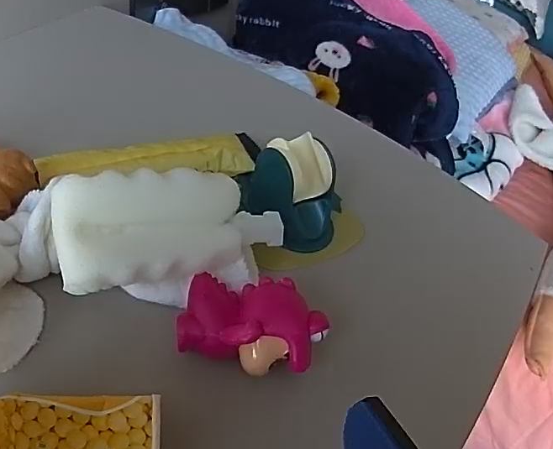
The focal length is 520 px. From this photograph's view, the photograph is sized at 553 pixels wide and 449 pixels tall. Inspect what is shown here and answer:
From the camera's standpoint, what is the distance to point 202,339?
219 millimetres

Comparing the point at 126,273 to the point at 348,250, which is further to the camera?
the point at 348,250

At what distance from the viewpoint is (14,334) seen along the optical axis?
21.1cm

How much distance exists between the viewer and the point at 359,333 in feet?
0.863

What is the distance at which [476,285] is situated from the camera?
1.007 feet

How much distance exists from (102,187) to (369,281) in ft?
0.521

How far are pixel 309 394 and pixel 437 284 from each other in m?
0.115

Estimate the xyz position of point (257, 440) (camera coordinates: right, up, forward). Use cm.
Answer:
(-0.5, -9.3, 21.1)

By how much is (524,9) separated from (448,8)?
703mm

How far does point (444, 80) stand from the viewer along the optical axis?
576 mm

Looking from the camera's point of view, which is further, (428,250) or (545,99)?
(545,99)

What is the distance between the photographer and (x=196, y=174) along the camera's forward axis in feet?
0.747

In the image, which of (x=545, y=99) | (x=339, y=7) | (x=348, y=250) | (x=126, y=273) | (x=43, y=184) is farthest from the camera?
(x=545, y=99)

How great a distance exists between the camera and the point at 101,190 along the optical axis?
0.205 m

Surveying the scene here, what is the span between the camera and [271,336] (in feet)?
0.696

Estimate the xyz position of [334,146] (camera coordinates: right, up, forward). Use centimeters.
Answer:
(4.4, 5.7, 37.7)

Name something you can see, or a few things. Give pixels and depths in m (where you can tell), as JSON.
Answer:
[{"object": "grey table", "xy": [382, 287], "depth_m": 0.290}, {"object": "yellow wrapper", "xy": [150, 159]}]

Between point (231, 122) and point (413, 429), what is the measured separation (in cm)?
24.5
